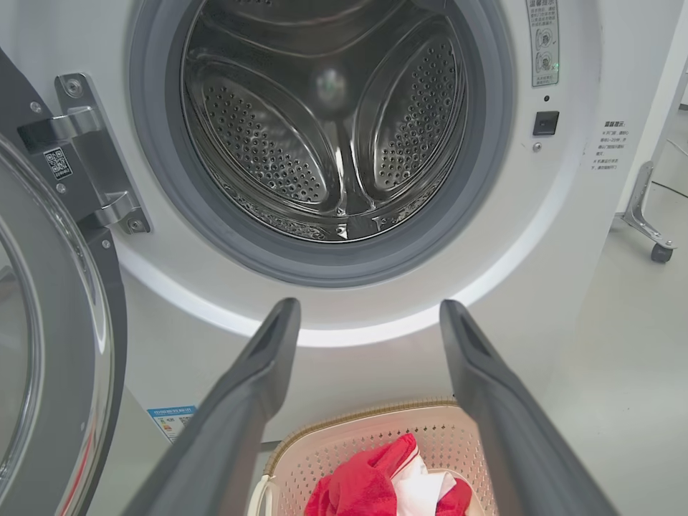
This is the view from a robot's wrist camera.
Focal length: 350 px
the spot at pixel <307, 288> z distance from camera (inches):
15.3
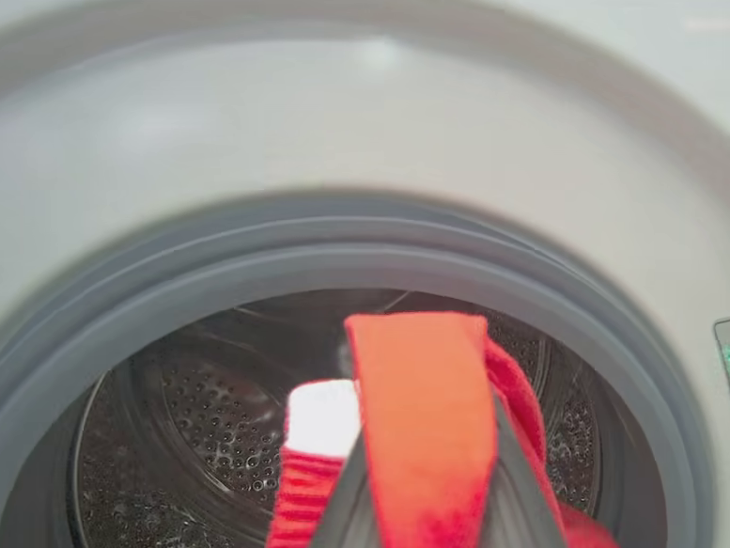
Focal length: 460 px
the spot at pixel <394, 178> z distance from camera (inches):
5.4
